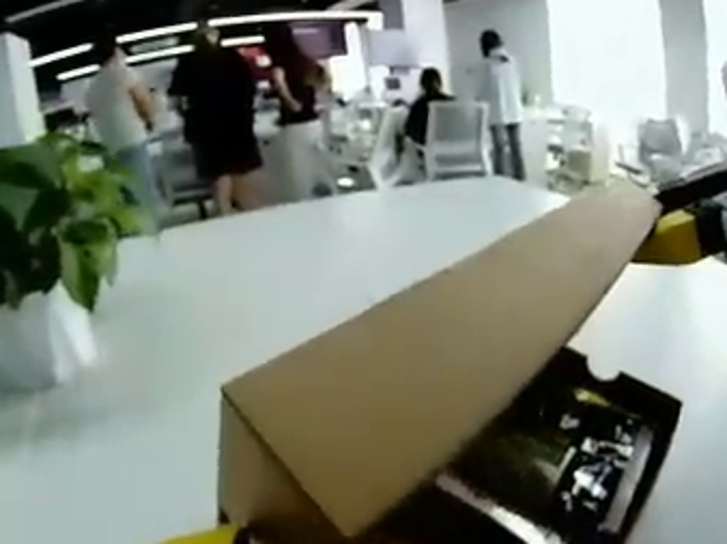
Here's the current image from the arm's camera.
What's the distance from my viewpoint to pixel (56, 459), in centimetres? Reply in plain English.
Looks like 33.5 cm.
Tell me if pixel (183, 355) is farther away than pixel (175, 24). (yes/no)
no
What's the range from the camera to pixel (398, 426), in centimetres? Reply in plain English.
8.9 cm.
What's the extra depth of pixel (493, 102) beyond pixel (289, 392), in centimetres? Reply in plain English.
About 359.0 cm further away.
Find the distance between pixel (289, 392) and pixel (183, 355). (in centimetres) Reply in plain English.
That's roughly 46.2 cm.
Where along the depth axis is pixel (667, 418), counting from the camera, in centimetres? Reply in plain English.
Looks like 27.1 cm.
How far is pixel (175, 24) located from pixel (398, 426), in centimetres? Reply in plain English.
688.9 cm or so.
